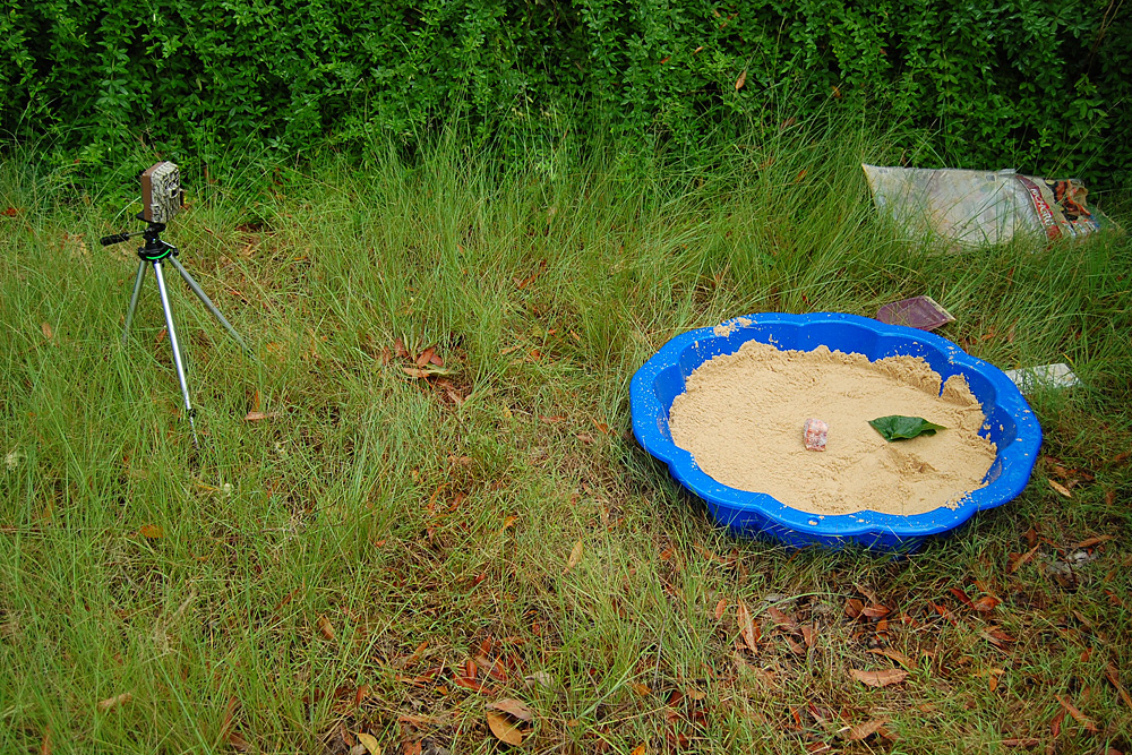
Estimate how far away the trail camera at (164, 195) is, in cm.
247.5
